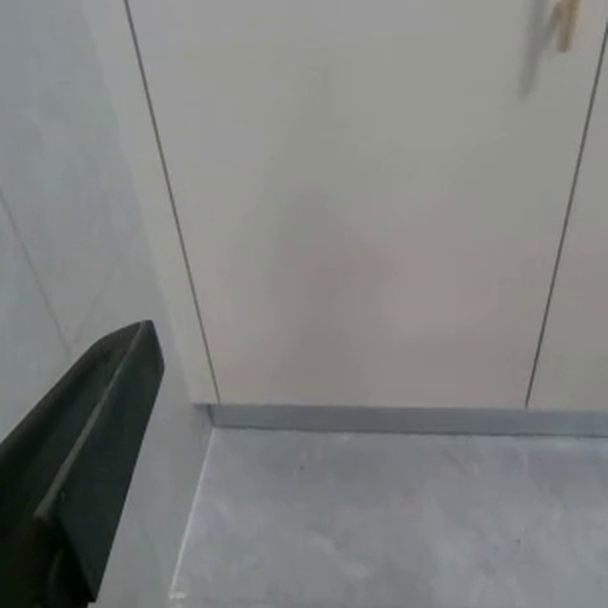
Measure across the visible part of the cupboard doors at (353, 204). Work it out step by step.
True span ≈ 38.2 cm
Endpoints: (175, 204), (565, 204)
Span in pixels = 565 - 175 = 390 px
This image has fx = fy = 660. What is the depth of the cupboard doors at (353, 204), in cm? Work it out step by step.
Distance = focal length · true span / span in pixels = 660 · 38.2 / 390 = 64.6 cm
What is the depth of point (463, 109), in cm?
58.0
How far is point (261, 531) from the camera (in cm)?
85.3
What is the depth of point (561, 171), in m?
0.62
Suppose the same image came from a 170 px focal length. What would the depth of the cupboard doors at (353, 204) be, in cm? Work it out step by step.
Distance = focal length · true span / span in pixels = 170 · 38.2 / 390 = 16.7 cm
